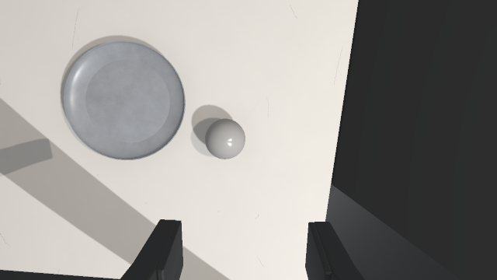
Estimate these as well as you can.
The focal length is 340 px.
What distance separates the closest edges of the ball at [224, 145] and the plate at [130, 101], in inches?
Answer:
1.5 inches
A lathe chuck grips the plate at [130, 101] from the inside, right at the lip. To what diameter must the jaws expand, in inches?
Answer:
6.4 inches
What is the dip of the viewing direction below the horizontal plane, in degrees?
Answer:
83°
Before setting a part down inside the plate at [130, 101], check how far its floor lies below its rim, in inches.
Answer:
0.5 inches
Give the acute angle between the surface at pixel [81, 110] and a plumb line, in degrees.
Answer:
70°
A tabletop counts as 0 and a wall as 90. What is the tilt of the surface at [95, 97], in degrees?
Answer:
0°
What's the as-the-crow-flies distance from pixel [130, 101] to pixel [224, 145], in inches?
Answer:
6.0 inches
